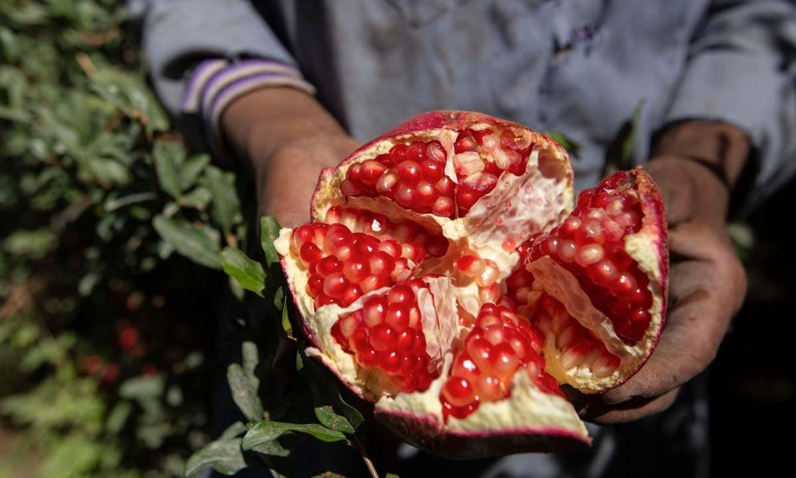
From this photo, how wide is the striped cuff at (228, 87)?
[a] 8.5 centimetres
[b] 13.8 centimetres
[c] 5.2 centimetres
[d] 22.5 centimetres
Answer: [a]
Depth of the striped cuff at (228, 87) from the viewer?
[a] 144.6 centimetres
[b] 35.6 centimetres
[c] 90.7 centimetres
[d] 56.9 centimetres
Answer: [d]
